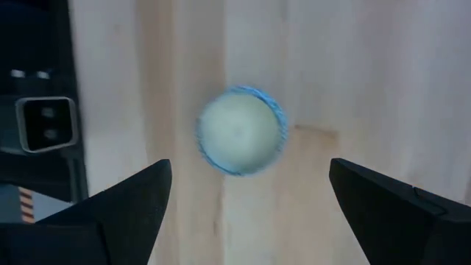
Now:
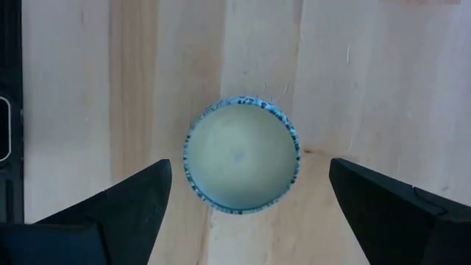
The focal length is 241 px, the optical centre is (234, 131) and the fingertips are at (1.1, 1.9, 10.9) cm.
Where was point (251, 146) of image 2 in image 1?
[247, 125]
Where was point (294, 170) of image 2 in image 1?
[279, 140]
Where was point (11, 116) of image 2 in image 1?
[75, 112]
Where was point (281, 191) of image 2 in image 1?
[270, 157]
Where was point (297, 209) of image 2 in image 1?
[289, 174]
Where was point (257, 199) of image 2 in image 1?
[254, 164]
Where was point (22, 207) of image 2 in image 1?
[85, 179]
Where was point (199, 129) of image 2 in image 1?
[208, 114]
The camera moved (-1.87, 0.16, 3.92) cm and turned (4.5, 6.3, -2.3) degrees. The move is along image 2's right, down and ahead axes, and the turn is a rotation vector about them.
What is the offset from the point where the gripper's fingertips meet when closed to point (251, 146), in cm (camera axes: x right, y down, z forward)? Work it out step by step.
Match in image 1: (247, 125)
Lens distortion: small
Without the rotation = (247, 125) rotated by (-4.5, -6.3, 2.3) degrees = (220, 144)
Shift in x = 220 - 251 = -31 px
Pixels from centre = 220 - 234 = -14 px
Depth = (focal length * move right - pixels from centre * move ahead) / shift = (241 * (-1.87) - (-14) * 3.92) / (-31) = (-450.67 - (-54.88)) / (-31) = -395.79 / (-31) = 12.8 cm
Right of the camera = (x - centre x) * depth / focal length = (251 - 234) * 12.8 / 241 = 0.9 cm
Down from the camera = (y - centre y) * depth / focal length = (146 - 131) * 12.8 / 241 = 0.8 cm
Offset = (right, down, depth) - fingertips = (0.9, 0.8, 12.8) - (1.1, 1.9, 10.9) = (-0.2, -1.1, 1.9) cm
Would the fingertips close on that exact spot? no
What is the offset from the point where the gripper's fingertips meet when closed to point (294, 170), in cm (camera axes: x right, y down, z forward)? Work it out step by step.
Match in image 1: (279, 140)
Lens distortion: small
Without the rotation = (279, 140) rotated by (-4.5, -6.3, 2.3) degrees = (251, 160)
Shift in x = 251 - 294 = -43 px
Pixels from centre = 251 - 234 = 17 px
Depth = (focal length * move right - pixels from centre * move ahead) / shift = (241 * (-1.87) - 17 * 3.92) / (-43) = (-450.67 - 66.64) / (-43) = -517.31 / (-43) = 12.0 cm
Right of the camera = (x - centre x) * depth / focal length = (294 - 234) * 12.0 / 241 = 3.0 cm
Down from the camera = (y - centre y) * depth / focal length = (170 - 131) * 12.0 / 241 = 1.9 cm
Offset = (right, down, depth) - fingertips = (3.0, 1.9, 12.0) - (1.1, 1.9, 10.9) = (1.9, 0.0, 1.1) cm
Would the fingertips close on that exact spot? maybe
